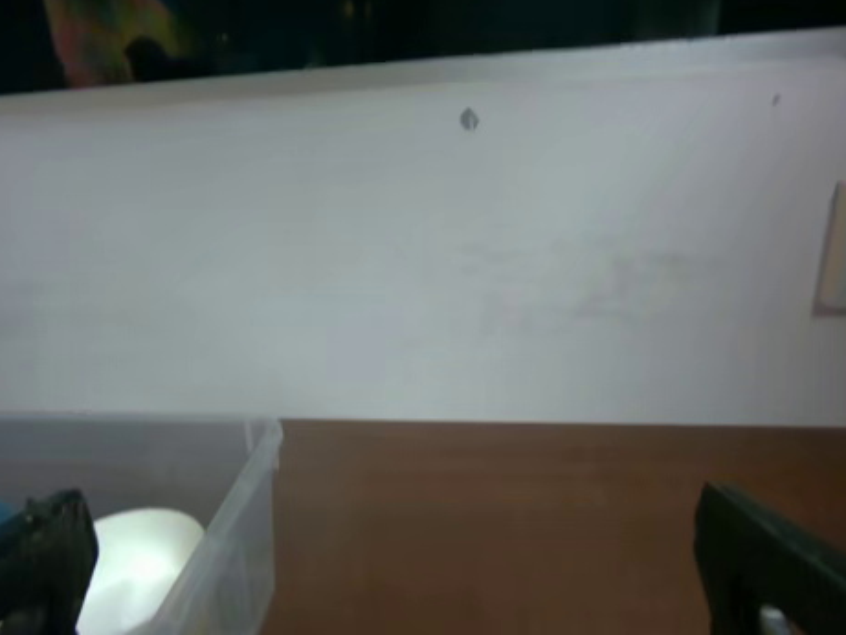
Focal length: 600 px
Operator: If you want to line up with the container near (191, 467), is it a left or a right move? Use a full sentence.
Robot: Relative to the end effector, the container near (191, 467) falls on the left.
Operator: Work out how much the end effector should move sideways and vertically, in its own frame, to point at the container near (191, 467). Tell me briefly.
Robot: Go 146 mm left and 231 mm down.
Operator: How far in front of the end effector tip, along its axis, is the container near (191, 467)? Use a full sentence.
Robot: The approach-axis offset between the TCP and the container near (191, 467) is 288 mm.
